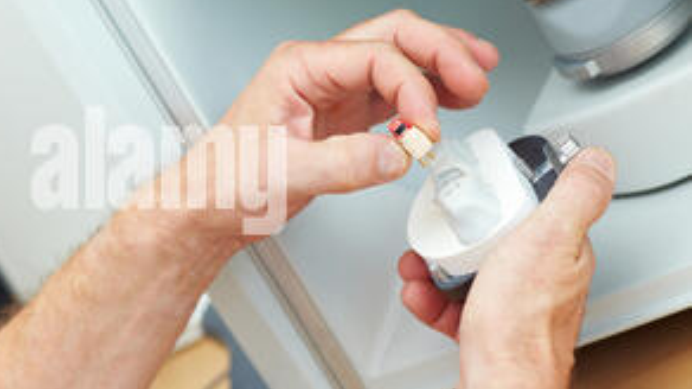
Q: What distance is the dental model at (x=475, y=195) from the camera at? No need to be exact.
A: It's 886 mm away.
Q: What distance is the white model holder from the camera at? No need to be exact.
A: It's 907 mm away.
Q: What distance is pixel (x=10, y=214) from the camera at? No need to be exact.
A: It's 1404 mm away.
Q: What distance is pixel (x=648, y=262) from the camera at? No need to be exact.
A: It's 926 mm away.
Q: What distance is pixel (x=95, y=98) from the camera at? No need to be exact.
A: It's 989 mm away.
Q: What distance is pixel (x=221, y=150) from the camera at? No need to be exact.
A: It's 969 mm away.
Q: In three-dimensional space, how far apart are the dental model at (x=475, y=195) and the white model holder at (x=441, y=228)? No need to be exact.
A: Best guess: 30 mm.
Q: I need the actual distance from pixel (x=10, y=214) to pixel (x=95, y=98), not the on-screen one. No need to be exact.
A: It comes to 429 mm.
